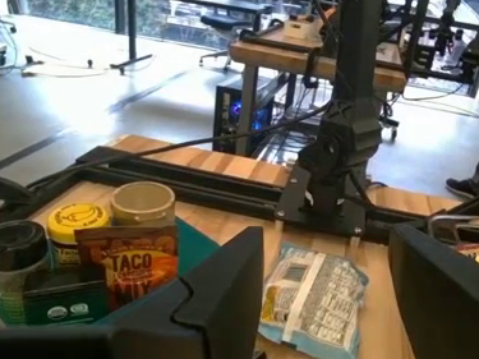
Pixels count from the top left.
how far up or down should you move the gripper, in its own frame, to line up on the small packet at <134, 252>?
130 mm down
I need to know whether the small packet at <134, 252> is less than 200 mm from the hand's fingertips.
no
